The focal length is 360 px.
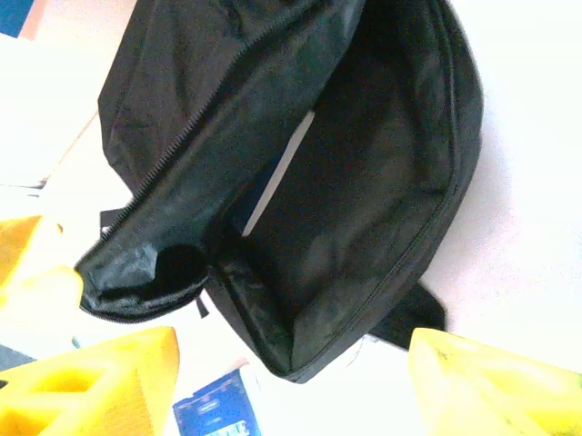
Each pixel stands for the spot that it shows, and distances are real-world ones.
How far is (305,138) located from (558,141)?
0.173m

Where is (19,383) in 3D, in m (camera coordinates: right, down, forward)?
(-0.048, 0.030, 0.064)

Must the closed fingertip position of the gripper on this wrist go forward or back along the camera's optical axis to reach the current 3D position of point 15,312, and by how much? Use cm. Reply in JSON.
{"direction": "forward", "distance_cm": 4.4}

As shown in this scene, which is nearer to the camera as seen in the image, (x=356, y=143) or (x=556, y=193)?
(x=556, y=193)

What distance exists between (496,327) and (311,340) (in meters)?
0.116

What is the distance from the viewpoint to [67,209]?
66.3 cm

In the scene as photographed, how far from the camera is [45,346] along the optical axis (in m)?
0.145

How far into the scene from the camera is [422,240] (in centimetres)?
18.9

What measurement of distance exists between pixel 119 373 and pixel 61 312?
109 millimetres

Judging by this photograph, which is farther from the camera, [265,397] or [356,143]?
[265,397]

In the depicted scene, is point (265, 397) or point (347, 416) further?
point (265, 397)

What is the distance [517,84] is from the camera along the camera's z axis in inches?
8.69

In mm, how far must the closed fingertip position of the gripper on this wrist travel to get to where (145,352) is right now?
37

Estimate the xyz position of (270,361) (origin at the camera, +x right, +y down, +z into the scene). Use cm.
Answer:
(-1.1, 9.4, 22.8)

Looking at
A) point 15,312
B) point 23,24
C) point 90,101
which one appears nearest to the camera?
point 15,312

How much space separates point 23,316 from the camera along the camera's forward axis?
0.459ft

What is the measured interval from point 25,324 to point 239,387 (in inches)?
9.36

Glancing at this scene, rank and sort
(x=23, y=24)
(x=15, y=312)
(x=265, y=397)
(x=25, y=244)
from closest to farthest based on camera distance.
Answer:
(x=15, y=312), (x=25, y=244), (x=265, y=397), (x=23, y=24)

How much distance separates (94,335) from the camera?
22.21 inches

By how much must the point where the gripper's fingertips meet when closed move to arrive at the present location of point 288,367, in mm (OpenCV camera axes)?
(-1, 60, 128)

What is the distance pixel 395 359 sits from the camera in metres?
0.260

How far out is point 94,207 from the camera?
0.593 m

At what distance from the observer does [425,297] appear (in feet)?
0.807

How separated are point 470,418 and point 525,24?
249mm

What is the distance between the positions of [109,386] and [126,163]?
1.293 ft

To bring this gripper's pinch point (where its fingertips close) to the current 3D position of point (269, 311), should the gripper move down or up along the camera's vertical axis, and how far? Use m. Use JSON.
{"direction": "down", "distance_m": 0.034}

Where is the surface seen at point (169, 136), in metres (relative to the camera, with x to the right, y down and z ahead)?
(-0.116, -0.078, 0.347)
